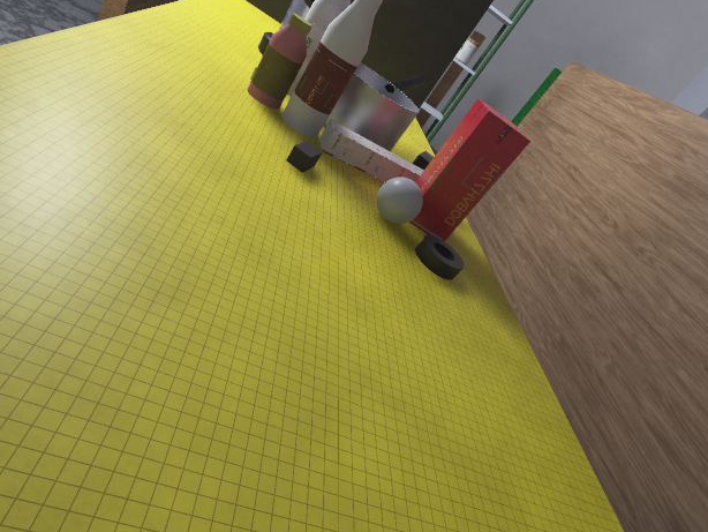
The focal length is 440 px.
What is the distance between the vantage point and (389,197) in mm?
536

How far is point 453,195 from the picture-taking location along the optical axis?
584 millimetres

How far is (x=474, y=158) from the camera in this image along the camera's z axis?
55.8 cm

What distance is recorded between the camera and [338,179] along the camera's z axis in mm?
582

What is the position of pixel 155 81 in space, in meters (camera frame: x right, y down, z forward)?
(-0.222, -0.206, 0.491)

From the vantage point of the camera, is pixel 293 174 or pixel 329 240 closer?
pixel 329 240

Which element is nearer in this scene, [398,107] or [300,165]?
[300,165]

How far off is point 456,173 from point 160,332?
430 mm

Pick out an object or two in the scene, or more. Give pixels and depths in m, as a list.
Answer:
- box (366, 155): 0.644 m
- bottle (280, 62): 0.605 m
- block (303, 156): 0.523 m

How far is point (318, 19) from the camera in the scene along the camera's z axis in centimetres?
68.0

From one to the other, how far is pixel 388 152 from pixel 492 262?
0.641 meters

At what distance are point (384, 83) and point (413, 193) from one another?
1.241 feet

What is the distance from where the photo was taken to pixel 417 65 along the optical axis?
1.274m

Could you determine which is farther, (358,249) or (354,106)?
(354,106)

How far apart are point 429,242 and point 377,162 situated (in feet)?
0.590

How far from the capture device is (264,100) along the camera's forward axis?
2.077 ft

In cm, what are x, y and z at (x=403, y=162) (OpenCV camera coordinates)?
(7.7, -16.2, 68.9)

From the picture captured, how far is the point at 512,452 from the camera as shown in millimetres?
352
